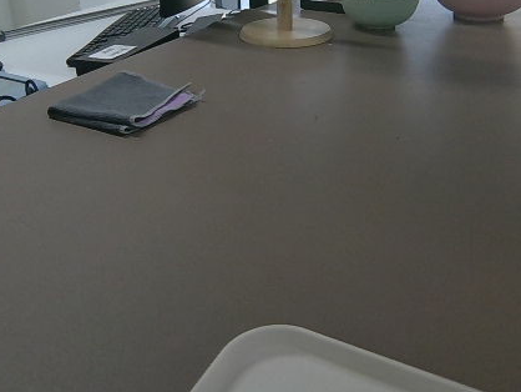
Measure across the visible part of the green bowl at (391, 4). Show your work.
True size ≈ 11.6 cm
Opposite edges: (343, 6), (415, 6)
Apparent size = 415 - 343 = 72 px
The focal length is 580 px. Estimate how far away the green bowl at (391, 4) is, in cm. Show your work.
Distance from the camera = focal length × true size / apparent size = 580 × 11.6 / 72 = 93.4 cm
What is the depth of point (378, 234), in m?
0.42
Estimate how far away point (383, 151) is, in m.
0.55
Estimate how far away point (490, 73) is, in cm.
74.3
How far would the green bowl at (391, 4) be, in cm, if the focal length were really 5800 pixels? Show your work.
Distance from the camera = focal length × true size / apparent size = 5800 × 11.6 / 72 = 934.4 cm
